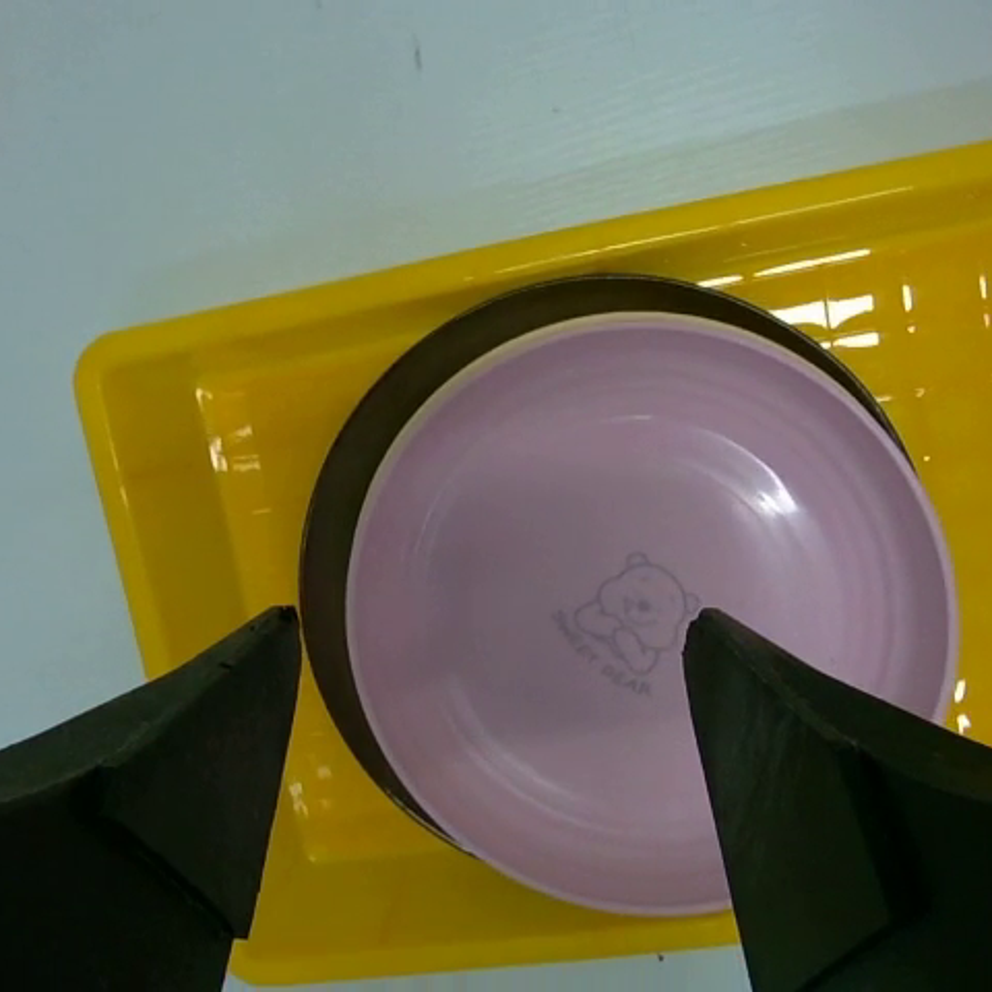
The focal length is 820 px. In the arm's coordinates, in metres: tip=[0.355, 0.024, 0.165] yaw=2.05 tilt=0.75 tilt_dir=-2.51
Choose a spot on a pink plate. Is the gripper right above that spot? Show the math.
Pink plate: at (658, 621)
Spot straight below the gripper: (548, 522)
Offset right in the image ≈ 0.038 m
Offset up in the image ≈ -0.035 m
Image right, in the arm's axes = (cos(yaw), sin(yaw)) = (cos(2.05), sin(2.05)) = (-0.461, 0.887)
Image up, in the arm's axes = (-sin(yaw), cos(yaw)) = (-0.887, -0.461)
Move = offset right * image right + offset up * image up = 0.038 * (-0.461, 0.887) + (-0.035) * (-0.887, -0.461) = (0.014, 0.050) m
New position = tip + move = (0.355, 0.024) + (0.014, 0.050) = (0.369, 0.074) m
Length of the move = sqrt(0.014^2 + 0.050^2) = 0.052 m
Lined up (within 0.02 m)? 0.052 >= 0.02, so no
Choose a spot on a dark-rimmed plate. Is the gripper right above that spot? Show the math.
Dark-rimmed plate: at (337, 559)
Spot straight below the gripper: (548, 522)
Offset right in the image ≈ -0.074 m
Offset up in the image ≈ -0.013 m
Image right, in the arm's axes = (cos(yaw), sin(yaw)) = (cos(2.05), sin(2.05)) = (-0.461, 0.887)
Image up, in the arm's axes = (-sin(yaw), cos(yaw)) = (-0.887, -0.461)
Move = offset right * image right + offset up * image up = -0.074 * (-0.461, 0.887) + (-0.013) * (-0.887, -0.461) = (0.046, -0.060) m
New position = tip + move = (0.355, 0.024) + (0.046, -0.060) = (0.401, -0.036) m
Length of the move = sqrt(0.046^2 + (-0.060)^2) = 0.076 m
Lined up (within 0.02 m)? 0.076 >= 0.02, so no
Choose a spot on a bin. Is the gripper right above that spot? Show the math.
Bin: at (141, 414)
Spot straight below the gripper: (548, 522)
Offset right in the image ≈ -0.149 m
Offset up in the image ≈ 0.038 m
Image right, in the arm's axes = (cos(yaw), sin(yaw)) = (cos(2.05), sin(2.05)) = (-0.461, 0.887)
Image up, in the arm's axes = (-sin(yaw), cos(yaw)) = (-0.887, -0.461)
Move = offset right * image right + offset up * image up = -0.149 * (-0.461, 0.887) + 0.038 * (-0.887, -0.461) = (0.035, -0.150) m
New position = tip + move = (0.355, 0.024) + (0.035, -0.150) = (0.390, -0.126) m
Length of the move = sqrt(0.035^2 + (-0.150)^2) = 0.154 m
Lined up (within 0.02 m)? 0.154 >= 0.02, so no
